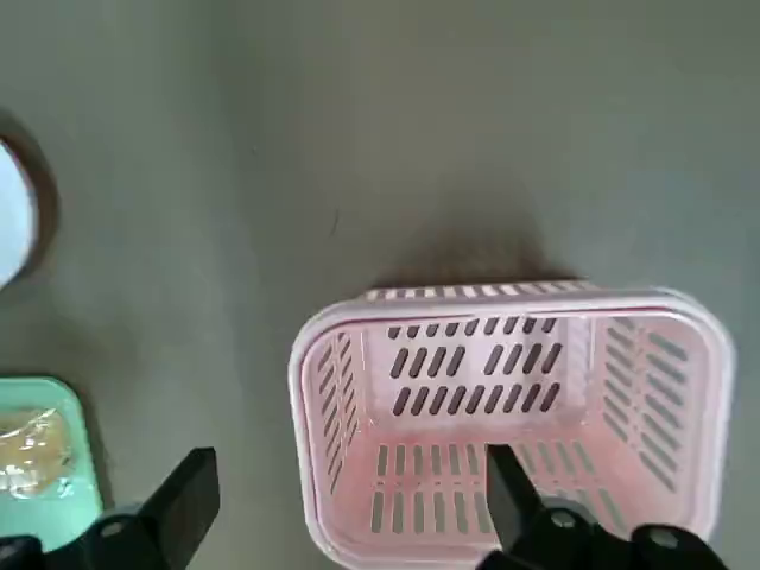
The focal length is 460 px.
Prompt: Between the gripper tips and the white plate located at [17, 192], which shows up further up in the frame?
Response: the white plate located at [17, 192]

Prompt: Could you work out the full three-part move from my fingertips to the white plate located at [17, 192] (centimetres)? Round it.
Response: 33 to the left / 11 up / 28 forward

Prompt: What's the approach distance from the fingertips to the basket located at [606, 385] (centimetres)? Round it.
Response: 25

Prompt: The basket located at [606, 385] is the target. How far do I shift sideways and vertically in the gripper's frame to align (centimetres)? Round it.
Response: 21 to the right / 6 down

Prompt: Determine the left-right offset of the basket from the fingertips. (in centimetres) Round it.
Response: 21 to the right

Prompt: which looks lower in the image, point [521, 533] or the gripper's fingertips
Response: point [521, 533]

